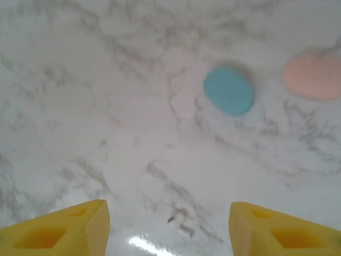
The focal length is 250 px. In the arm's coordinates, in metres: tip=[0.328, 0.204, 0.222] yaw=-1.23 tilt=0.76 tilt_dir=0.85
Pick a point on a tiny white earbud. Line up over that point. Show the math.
Tiny white earbud: at (180, 221)
Spot straight below the gripper: (250, 178)
Error right in the picture ≈ -0.084 m
Error up in the picture ≈ -0.053 m
Picture right, in the arm's axes = (cos(yaw), sin(yaw)) = (cos(-1.23), sin(-1.23)) = (0.334, -0.942)
Picture up, in the arm's axes = (-sin(yaw), cos(yaw)) = (0.942, 0.334)
Move = error right × picture right + error up × picture up = -0.084 × (0.334, -0.942) + (-0.053) × (0.942, 0.334) = (-0.078, 0.061) m
Target = tip + move = (0.328, 0.204) + (-0.078, 0.061) = (0.250, 0.265) m
Distance to move = √((-0.078)² + 0.061²) = 0.099 m
Lined up before moving (within 0.02 m)? 0.099 ≥ 0.02, so no
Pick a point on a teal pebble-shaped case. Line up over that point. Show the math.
Teal pebble-shaped case: at (228, 90)
Spot straight below the gripper: (250, 178)
Error right in the picture ≈ -0.013 m
Error up in the picture ≈ 0.093 m
Picture right, in the arm's axes = (cos(yaw), sin(yaw)) = (cos(-1.23), sin(-1.23)) = (0.334, -0.942)
Picture up, in the arm's axes = (-sin(yaw), cos(yaw)) = (0.942, 0.334)
Move = error right × picture right + error up × picture up = -0.013 × (0.334, -0.942) + 0.093 × (0.942, 0.334) = (0.083, 0.043) m
Target = tip + move = (0.328, 0.204) + (0.083, 0.043) = (0.411, 0.247) m
Distance to move = √(0.083² + 0.043²) = 0.093 m
Lined up before moving (within 0.02 m)? 0.093 ≥ 0.02, so no
